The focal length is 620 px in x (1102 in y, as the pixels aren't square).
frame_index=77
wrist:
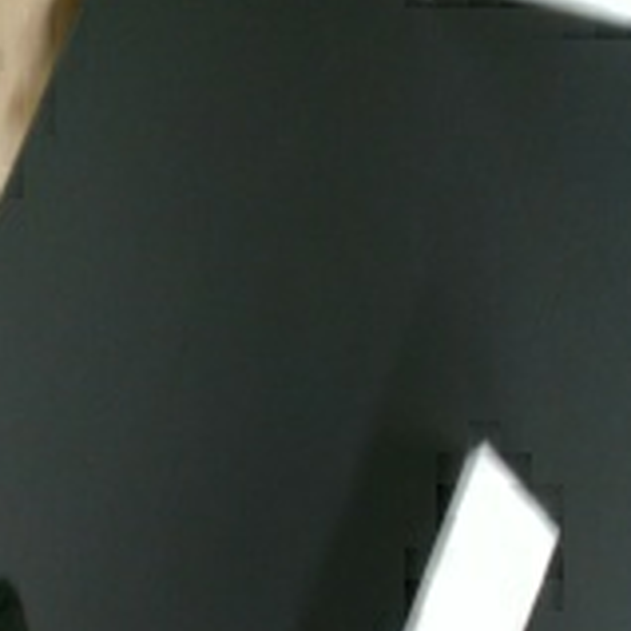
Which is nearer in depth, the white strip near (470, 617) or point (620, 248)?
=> white strip near (470, 617)
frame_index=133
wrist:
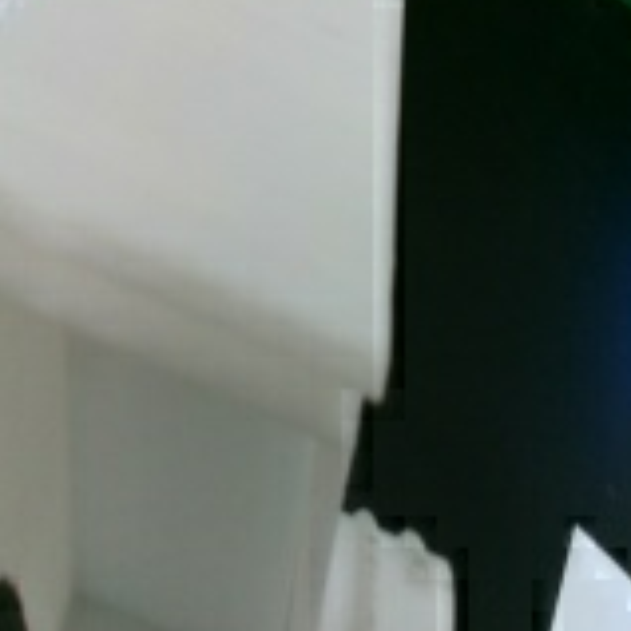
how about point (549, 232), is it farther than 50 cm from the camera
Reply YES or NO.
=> NO
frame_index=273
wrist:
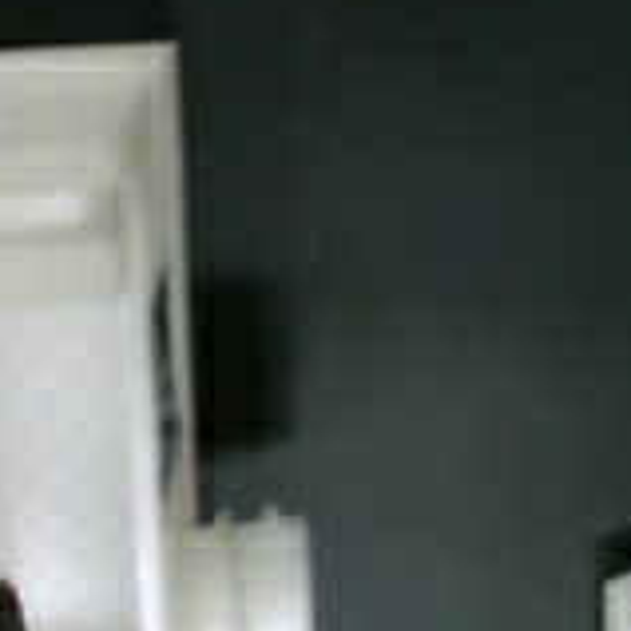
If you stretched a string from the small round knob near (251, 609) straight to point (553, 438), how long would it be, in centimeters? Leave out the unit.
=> 8.4
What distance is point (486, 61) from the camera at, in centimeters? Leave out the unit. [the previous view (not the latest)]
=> 41.7
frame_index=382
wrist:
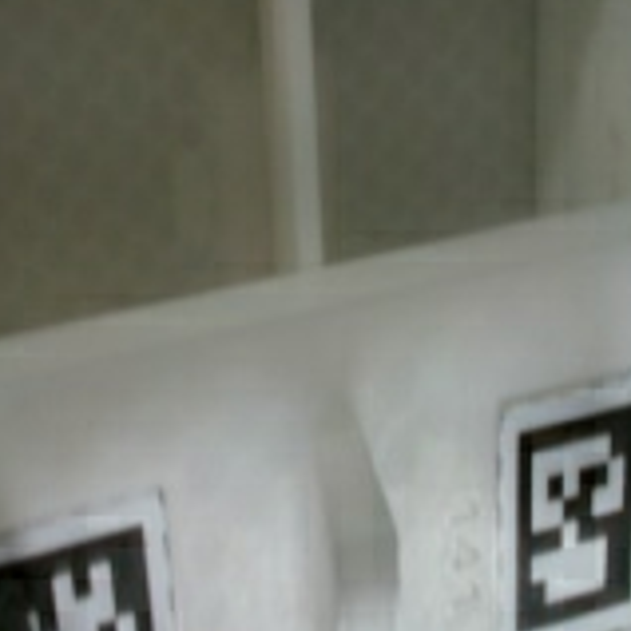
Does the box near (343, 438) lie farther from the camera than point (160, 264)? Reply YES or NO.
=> NO
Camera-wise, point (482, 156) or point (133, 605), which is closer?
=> point (133, 605)
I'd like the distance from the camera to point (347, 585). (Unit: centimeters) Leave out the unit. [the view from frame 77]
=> 18.2
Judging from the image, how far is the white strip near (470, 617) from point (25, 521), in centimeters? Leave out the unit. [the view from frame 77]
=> 13.6
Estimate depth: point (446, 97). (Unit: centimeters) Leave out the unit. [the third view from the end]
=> 37.9
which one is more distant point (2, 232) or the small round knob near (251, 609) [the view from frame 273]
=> point (2, 232)
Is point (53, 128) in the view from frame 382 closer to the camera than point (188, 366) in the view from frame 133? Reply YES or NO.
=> NO
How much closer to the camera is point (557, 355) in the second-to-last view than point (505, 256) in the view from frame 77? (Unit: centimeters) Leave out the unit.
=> 3.1
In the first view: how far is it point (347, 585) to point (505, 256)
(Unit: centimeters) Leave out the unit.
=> 7.2
